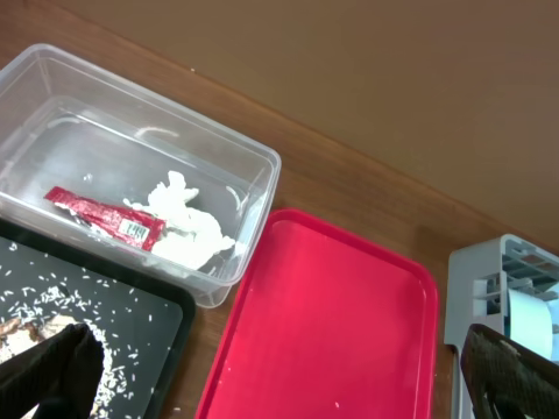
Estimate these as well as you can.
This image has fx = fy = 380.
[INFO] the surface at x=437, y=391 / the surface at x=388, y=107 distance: 421 mm.
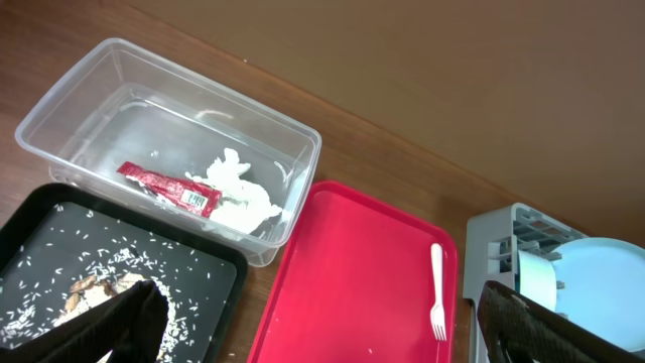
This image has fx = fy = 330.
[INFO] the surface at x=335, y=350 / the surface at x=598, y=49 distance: 553 mm.
